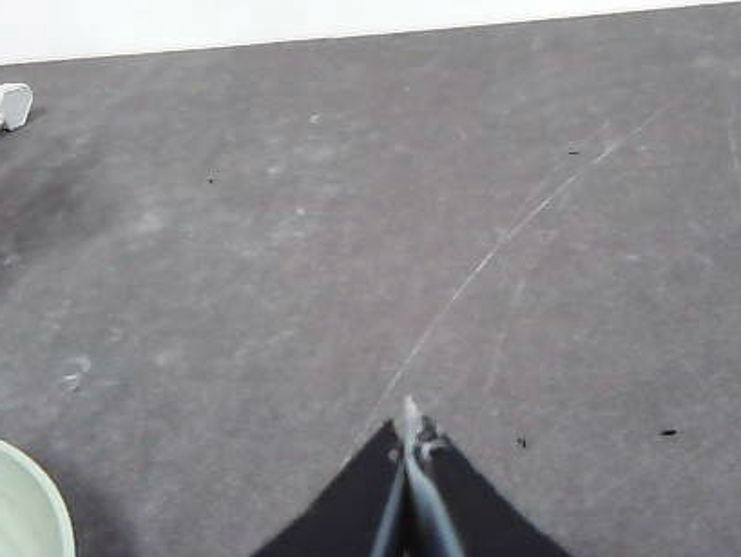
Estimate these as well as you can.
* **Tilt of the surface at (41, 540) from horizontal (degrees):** 55
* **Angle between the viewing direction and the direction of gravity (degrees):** 57
